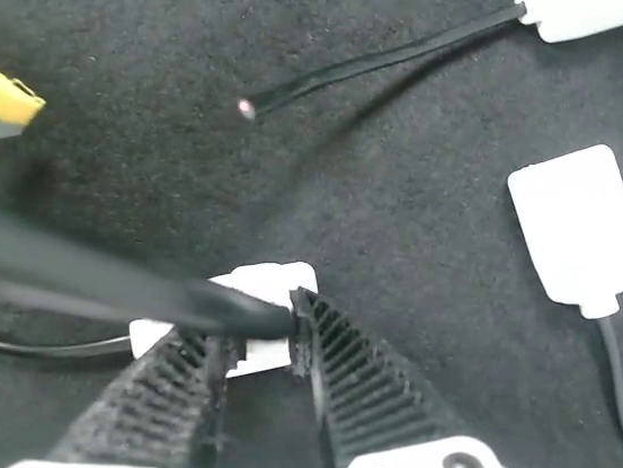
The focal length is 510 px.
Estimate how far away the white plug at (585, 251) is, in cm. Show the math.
True size ≈ 5.6 cm
Endpoints: (557, 158), (606, 316)
Size in the image = sqrt((606 - 557)^2 + (316 - 158)^2) = 165 px
Distance from the camera = focal length * true size / size in the image = 510 * 5.6 / 165 = 17.3 cm
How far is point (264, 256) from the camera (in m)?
0.172
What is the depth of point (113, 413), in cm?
8.8
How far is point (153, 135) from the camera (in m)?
0.172
